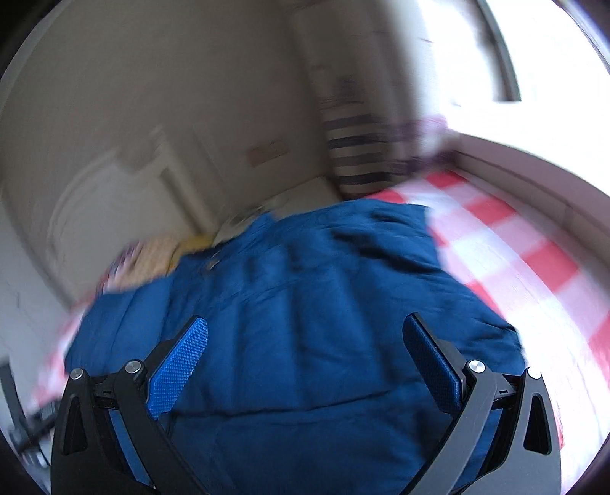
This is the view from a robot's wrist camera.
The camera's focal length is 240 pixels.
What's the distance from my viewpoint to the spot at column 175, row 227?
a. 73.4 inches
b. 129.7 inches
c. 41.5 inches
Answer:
c
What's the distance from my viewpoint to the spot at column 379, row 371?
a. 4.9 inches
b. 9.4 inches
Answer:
a
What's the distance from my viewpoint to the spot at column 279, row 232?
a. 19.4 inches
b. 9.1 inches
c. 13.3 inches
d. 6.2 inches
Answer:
c
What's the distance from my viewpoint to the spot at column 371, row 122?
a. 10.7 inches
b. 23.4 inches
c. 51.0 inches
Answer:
b
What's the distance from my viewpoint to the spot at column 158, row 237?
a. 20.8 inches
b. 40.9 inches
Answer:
b
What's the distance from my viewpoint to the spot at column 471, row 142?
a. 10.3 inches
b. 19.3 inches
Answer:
a
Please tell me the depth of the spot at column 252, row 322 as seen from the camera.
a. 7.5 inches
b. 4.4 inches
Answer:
a
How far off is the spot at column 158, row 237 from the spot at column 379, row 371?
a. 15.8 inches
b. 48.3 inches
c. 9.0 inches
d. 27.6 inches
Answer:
b
